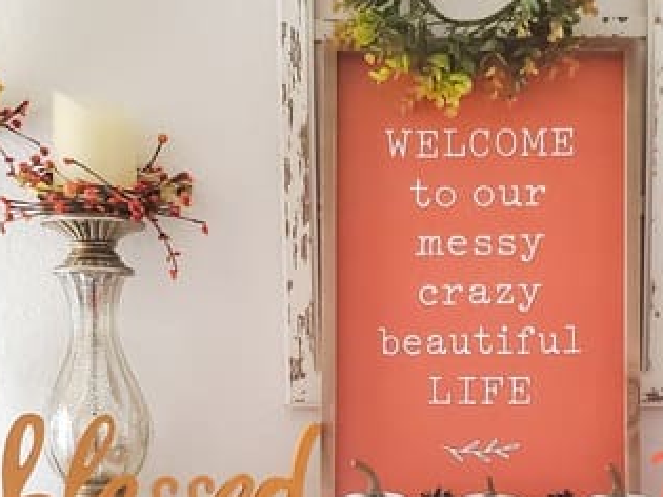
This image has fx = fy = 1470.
The spot at pixel 541,13 appears at a camera distance of 4.0 ft.
The cream pillar candle at 95,142 appears at a camera distance of 4.0 ft.
The orange berry sprig at 104,194 has a depth from the camera of 4.0 ft.
Measured in 3D, the distance from the mercury glass candlestick at 95,354 to the spot at pixel 541,13 is 1.6 ft.
From the lens, the mercury glass candlestick at 95,354 is about 4.1 ft away.
The real-world distance between the cream pillar candle at 95,142 and the spot at pixel 539,127 is approximately 1.2 ft.
